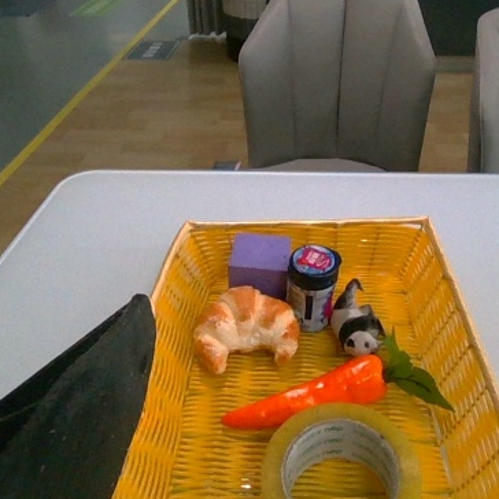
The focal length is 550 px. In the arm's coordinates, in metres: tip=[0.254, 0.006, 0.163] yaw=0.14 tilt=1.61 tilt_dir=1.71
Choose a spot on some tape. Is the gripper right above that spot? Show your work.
Tape: pixel (354, 432)
Where the gripper would land: below the picture
Error right in the picture ≈ 0.026 m
Error up in the picture ≈ 0.201 m
Picture right, in the arm's axes = (cos(yaw), sin(yaw)) = (cos(0.14), sin(0.14)) = (0.990, 0.140)
Picture up, in the arm's axes = (-sin(yaw), cos(yaw)) = (-0.140, 0.990)
Move = error right × picture right + error up × picture up = 0.026 × (0.990, 0.140) + 0.201 × (-0.140, 0.990) = (-0.002, 0.203) m
Target = tip + move = (0.254, 0.006) + (-0.002, 0.203) = (0.252, 0.209) m
Distance to move = √((-0.002)² + 0.203²) = 0.203 m
Lined up (within 0.02 m)? 0.203 ≥ 0.02, so no
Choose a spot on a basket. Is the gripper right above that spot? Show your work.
Basket: pixel (192, 470)
Where the gripper would land: below the picture
Error right in the picture ≈ -0.096 m
Error up in the picture ≈ 0.193 m
Picture right, in the arm's axes = (cos(yaw), sin(yaw)) = (cos(0.14), sin(0.14)) = (0.990, 0.140)
Picture up, in the arm's axes = (-sin(yaw), cos(yaw)) = (-0.140, 0.990)
Move = error right × picture right + error up × picture up = -0.096 × (0.990, 0.140) + 0.193 × (-0.140, 0.990) = (-0.122, 0.178) m
Target = tip + move = (0.254, 0.006) + (-0.122, 0.178) = (0.132, 0.184) m
Distance to move = √((-0.122)² + 0.178²) = 0.216 m
Lined up (within 0.02 m)? 0.216 ≥ 0.02, so no
